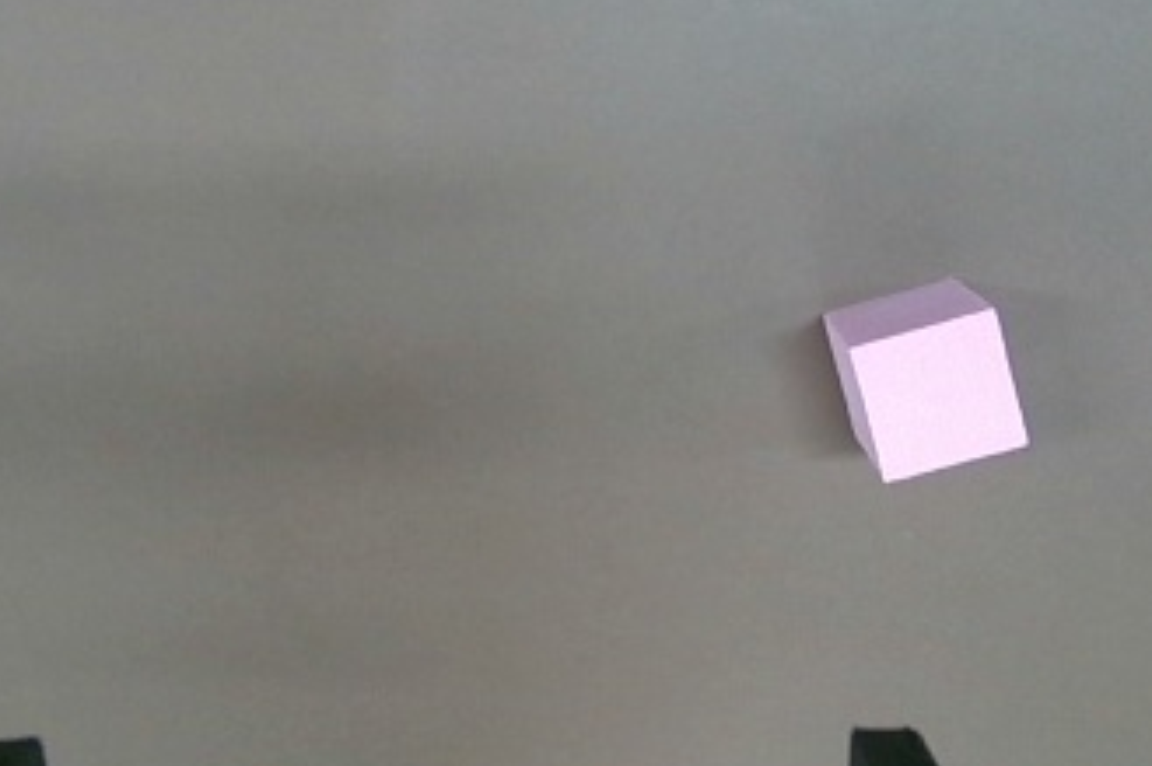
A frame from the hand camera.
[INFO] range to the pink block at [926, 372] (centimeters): 54.4
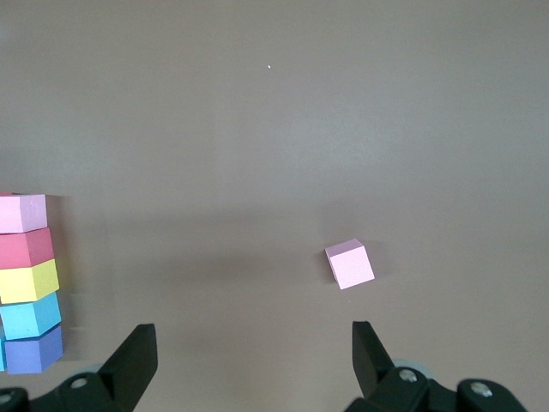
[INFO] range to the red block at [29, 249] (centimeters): 56.2
